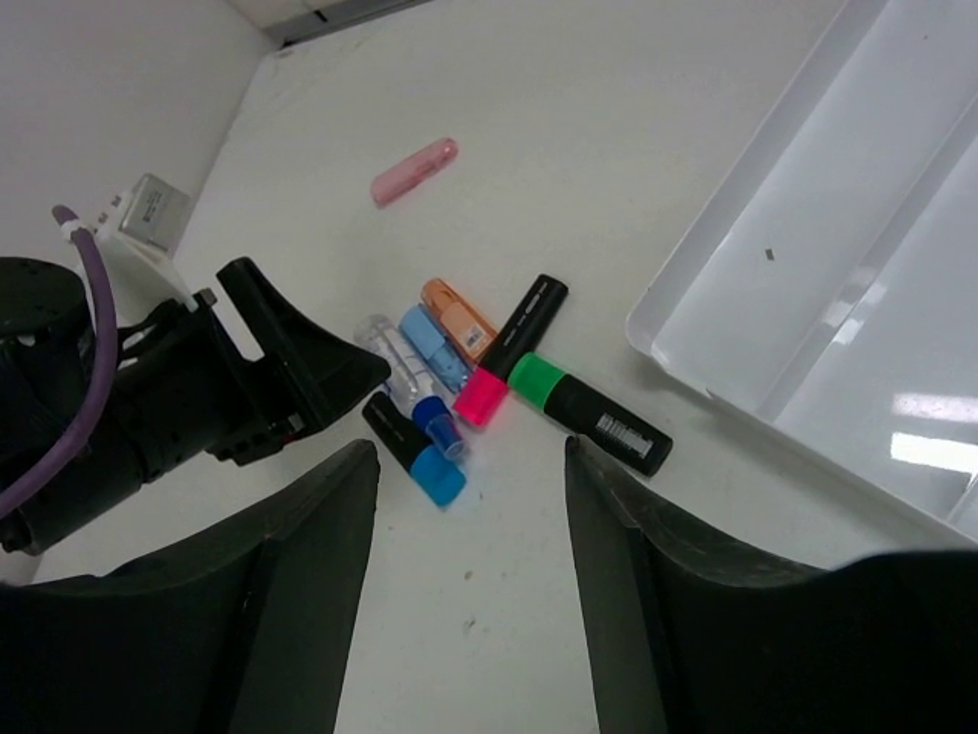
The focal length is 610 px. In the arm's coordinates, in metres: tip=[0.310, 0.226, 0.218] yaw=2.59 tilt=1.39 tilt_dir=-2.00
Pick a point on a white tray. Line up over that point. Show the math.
White tray: at (871, 260)
Where the gripper would land: (695, 562)
Offset right in the image: about 0.110 m
Offset up in the image: about 0.129 m
Image right, in the arm's axes = (cos(yaw), sin(yaw)) = (cos(2.59), sin(2.59)) = (-0.852, 0.524)
Image up, in the arm's axes = (-sin(yaw), cos(yaw)) = (-0.524, -0.852)
Move = offset right * image right + offset up * image up = 0.110 * (-0.852, 0.524) + 0.129 * (-0.524, -0.852) = (-0.161, -0.052) m
New position = tip + move = (0.310, 0.226) + (-0.161, -0.052) = (0.149, 0.174) m
Distance to move = sqrt((-0.161)^2 + (-0.052)^2) = 0.169 m
Lined up to begin with (within 0.02 m)? 0.169 >= 0.02, so no
